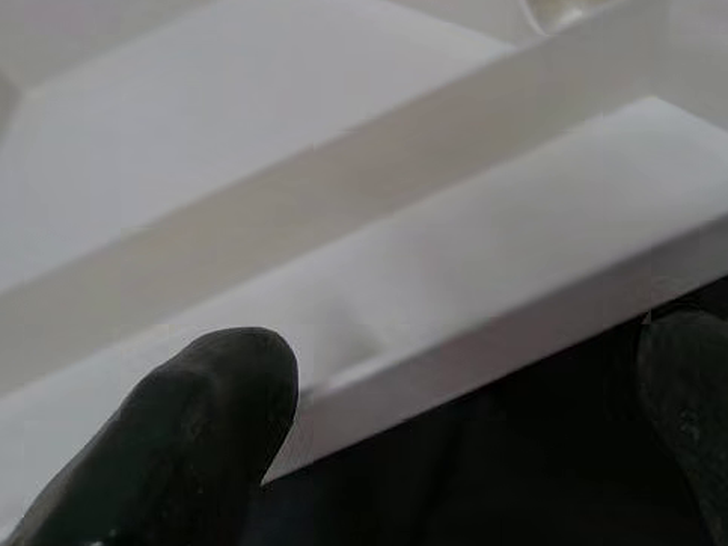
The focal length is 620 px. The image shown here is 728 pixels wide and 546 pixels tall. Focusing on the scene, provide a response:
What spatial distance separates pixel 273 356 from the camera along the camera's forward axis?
95mm

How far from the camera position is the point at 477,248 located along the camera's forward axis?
0.16 metres

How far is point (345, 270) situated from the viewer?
0.17m

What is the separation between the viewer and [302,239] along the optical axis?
17.6 centimetres

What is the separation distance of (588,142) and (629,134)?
11 mm

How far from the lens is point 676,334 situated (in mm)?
85

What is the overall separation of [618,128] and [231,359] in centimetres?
13.4

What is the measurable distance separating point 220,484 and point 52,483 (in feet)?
0.06

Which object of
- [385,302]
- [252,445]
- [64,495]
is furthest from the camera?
[385,302]

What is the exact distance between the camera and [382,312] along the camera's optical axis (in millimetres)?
156

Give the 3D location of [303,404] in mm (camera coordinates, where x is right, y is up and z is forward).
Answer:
(-10, -23, 105)

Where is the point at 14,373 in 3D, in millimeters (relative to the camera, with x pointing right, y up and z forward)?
(-96, -28, 175)

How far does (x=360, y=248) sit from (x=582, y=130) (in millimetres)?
72

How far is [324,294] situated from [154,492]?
10.8 centimetres

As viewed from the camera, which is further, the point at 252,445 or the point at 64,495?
the point at 252,445

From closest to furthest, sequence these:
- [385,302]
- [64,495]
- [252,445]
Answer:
[64,495] < [252,445] < [385,302]

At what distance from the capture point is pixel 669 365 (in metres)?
0.09

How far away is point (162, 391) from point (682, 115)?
0.16 m

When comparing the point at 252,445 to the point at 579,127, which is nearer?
the point at 252,445

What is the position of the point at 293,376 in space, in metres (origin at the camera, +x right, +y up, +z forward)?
(-0.011, -0.017, 0.101)

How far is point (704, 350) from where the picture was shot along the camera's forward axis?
0.251 ft

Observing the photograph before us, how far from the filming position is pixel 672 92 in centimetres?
16.6
